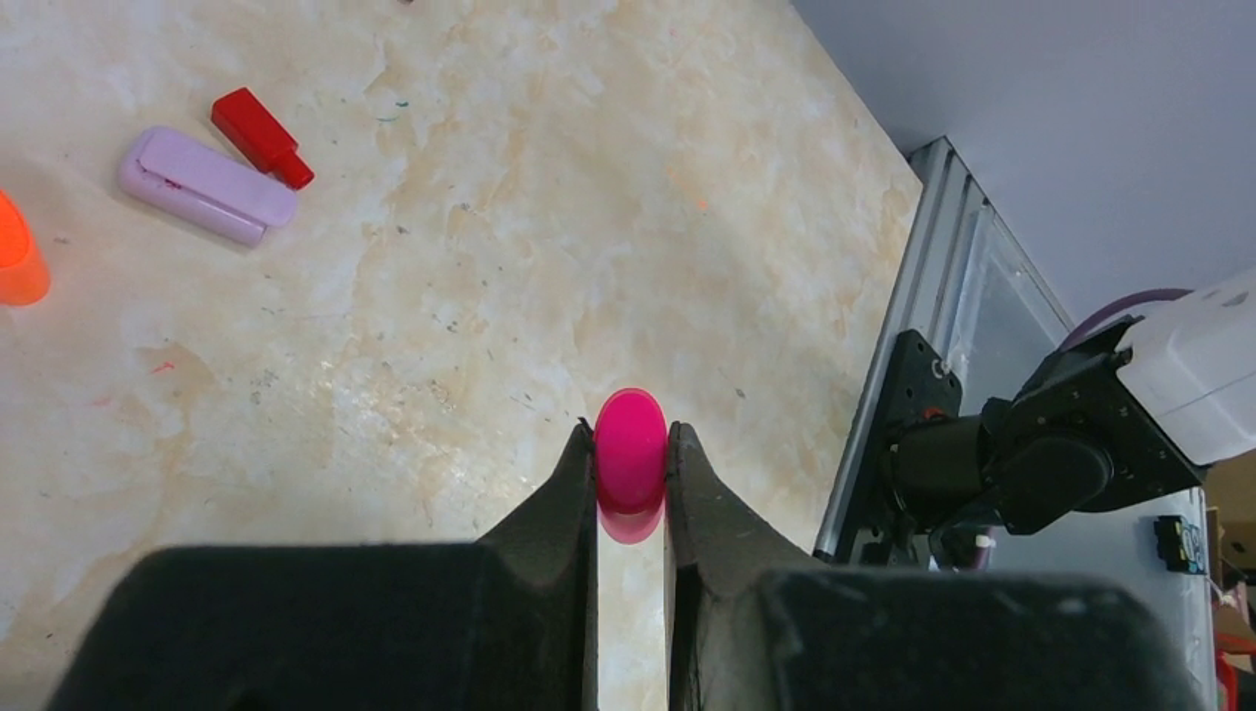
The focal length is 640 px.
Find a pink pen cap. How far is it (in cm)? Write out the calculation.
Pixel: (176, 174)
Endpoints: (191, 221), (224, 156)
Span in the image = sqrt((224 - 191)^2 + (221 - 156)^2) = 73 px
Actual span: about 2.2 cm
Depth = focal length * actual span / span in the image = 640 * 2.2 / 73 = 19.3 cm
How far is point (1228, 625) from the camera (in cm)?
211.2
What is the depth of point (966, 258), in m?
0.525
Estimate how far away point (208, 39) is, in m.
0.216
